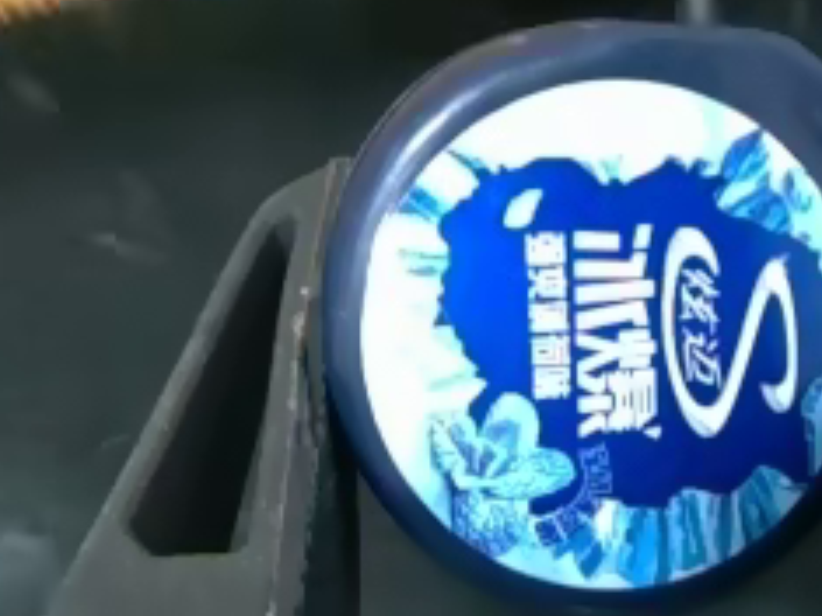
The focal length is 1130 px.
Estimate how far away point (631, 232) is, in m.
0.089
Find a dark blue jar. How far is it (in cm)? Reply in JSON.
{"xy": [613, 285], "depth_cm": 8.9}
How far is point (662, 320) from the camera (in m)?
0.089
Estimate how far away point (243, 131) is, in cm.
16.8
